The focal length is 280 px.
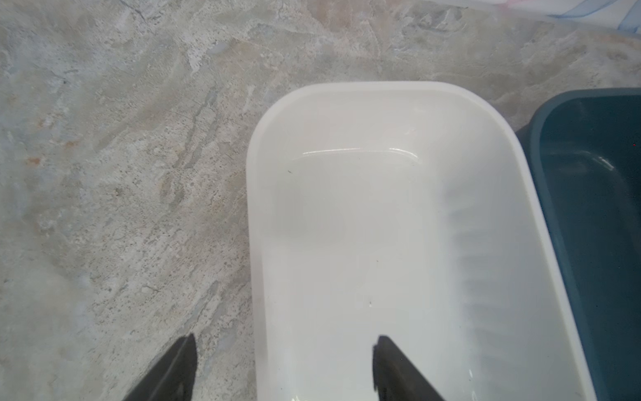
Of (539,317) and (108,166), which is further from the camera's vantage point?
(108,166)

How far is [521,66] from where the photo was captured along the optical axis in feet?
0.948

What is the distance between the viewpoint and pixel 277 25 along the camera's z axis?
0.793 feet

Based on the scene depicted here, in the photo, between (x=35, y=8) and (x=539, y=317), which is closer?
(x=539, y=317)

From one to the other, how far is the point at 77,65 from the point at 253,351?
0.801ft

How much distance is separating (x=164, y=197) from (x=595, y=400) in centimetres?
26.2

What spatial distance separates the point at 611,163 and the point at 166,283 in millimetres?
357

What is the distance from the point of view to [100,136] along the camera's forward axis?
0.188m

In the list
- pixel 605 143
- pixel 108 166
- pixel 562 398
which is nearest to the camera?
pixel 562 398

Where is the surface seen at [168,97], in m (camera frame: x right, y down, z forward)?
(-0.123, -0.077, 0.206)

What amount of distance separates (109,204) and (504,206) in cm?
25.4

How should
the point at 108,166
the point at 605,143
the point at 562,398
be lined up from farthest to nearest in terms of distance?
the point at 605,143 > the point at 108,166 > the point at 562,398

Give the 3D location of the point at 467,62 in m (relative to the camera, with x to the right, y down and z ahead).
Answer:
(0.134, -0.121, 0.277)

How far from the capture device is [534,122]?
189mm

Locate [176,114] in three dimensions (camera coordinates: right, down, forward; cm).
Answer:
(-11.5, -6.4, 20.5)

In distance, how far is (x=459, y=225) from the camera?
199mm

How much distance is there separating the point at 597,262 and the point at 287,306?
0.247 meters

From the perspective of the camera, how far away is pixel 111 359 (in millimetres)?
163

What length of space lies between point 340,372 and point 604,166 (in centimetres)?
26.5

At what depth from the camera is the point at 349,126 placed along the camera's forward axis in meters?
0.193

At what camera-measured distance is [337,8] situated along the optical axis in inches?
10.21

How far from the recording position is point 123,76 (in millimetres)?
201

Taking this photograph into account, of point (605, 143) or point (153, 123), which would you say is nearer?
point (153, 123)
